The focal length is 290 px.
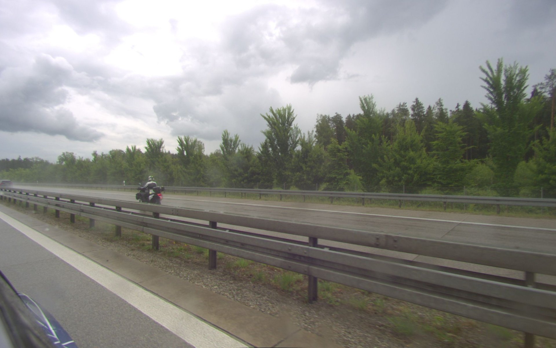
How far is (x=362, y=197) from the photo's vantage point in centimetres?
1597

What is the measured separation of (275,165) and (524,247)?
22.6m

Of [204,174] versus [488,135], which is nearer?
[488,135]

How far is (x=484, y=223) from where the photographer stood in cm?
993

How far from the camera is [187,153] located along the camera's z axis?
3309 centimetres

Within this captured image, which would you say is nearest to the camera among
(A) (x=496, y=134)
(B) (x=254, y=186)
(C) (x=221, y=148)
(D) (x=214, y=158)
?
(A) (x=496, y=134)

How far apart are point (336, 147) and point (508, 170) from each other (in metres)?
9.81

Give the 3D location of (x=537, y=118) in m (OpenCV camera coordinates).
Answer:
(12.26, -2.47, 13.43)

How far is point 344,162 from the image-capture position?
20862mm

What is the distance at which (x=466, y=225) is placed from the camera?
928 centimetres

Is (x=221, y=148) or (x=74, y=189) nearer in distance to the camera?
(x=221, y=148)

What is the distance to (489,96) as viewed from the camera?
1463 cm

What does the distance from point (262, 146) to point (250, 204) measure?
9.63 meters

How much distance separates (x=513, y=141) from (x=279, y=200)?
1319 cm

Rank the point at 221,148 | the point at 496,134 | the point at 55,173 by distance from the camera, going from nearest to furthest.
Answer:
the point at 496,134 < the point at 221,148 < the point at 55,173

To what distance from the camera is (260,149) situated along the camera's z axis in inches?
1028

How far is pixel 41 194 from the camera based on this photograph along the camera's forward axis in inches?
494

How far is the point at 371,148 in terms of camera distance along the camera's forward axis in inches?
724

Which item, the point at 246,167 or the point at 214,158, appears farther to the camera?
the point at 214,158

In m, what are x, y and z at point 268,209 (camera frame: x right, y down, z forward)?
(-0.26, 1.83, 14.80)

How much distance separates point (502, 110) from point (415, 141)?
14.2 ft

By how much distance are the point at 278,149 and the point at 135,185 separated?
88.0ft

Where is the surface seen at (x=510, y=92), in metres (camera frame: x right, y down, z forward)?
(11.61, -3.81, 14.13)
